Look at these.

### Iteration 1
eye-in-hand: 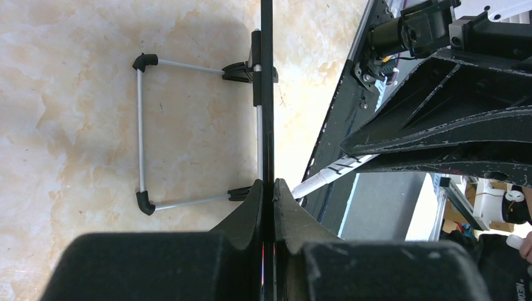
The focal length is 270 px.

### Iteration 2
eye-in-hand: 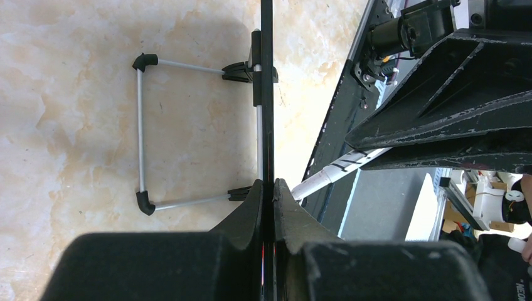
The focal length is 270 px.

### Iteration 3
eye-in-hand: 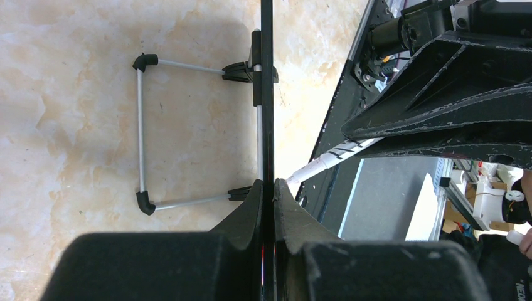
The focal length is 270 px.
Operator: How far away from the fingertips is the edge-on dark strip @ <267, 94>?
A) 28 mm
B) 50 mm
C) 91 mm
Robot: B
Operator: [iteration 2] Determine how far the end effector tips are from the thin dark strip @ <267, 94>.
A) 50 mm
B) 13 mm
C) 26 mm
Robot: A
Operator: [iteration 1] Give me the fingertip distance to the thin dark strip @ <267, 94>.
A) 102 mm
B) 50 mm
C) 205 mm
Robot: B
